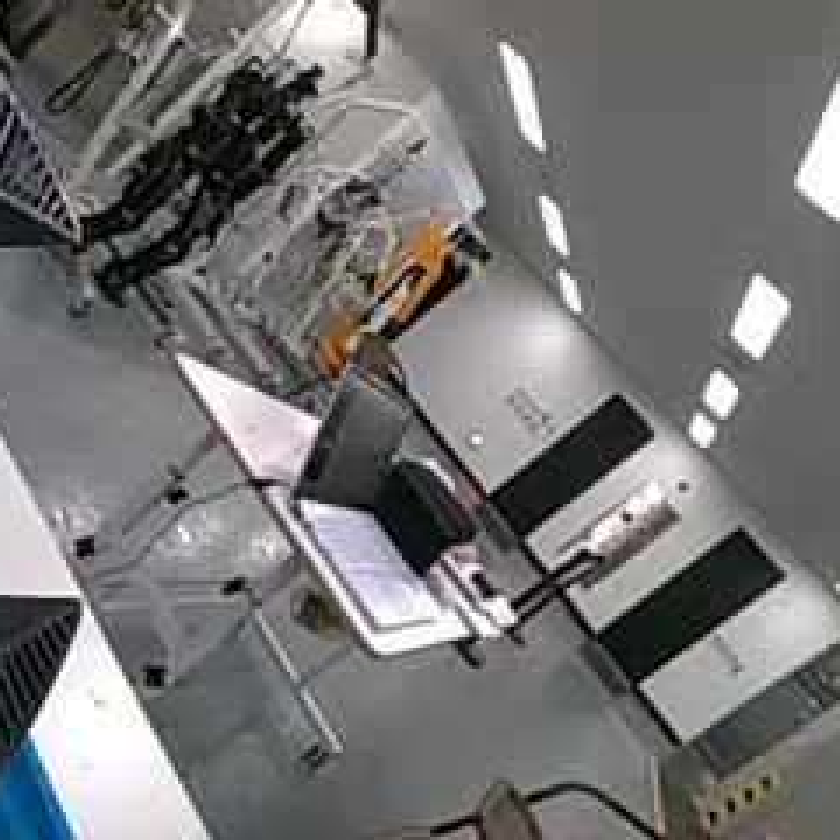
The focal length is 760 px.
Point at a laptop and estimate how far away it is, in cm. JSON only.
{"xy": [372, 414], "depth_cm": 133.4}
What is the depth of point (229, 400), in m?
1.319
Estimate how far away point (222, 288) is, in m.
5.342
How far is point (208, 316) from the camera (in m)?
4.472
